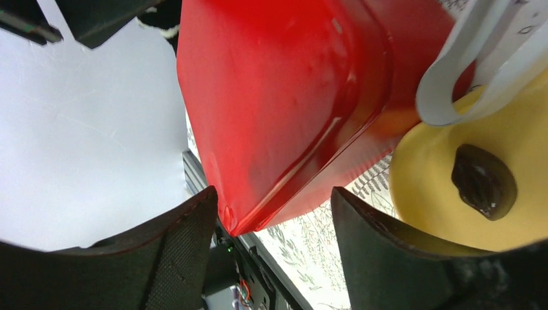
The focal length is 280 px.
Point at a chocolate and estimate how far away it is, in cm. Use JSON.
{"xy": [482, 177], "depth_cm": 11.1}
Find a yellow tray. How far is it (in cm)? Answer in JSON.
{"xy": [508, 134], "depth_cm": 10.8}
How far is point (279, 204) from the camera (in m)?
0.157
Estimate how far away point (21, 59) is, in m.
0.429
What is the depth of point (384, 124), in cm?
11.8
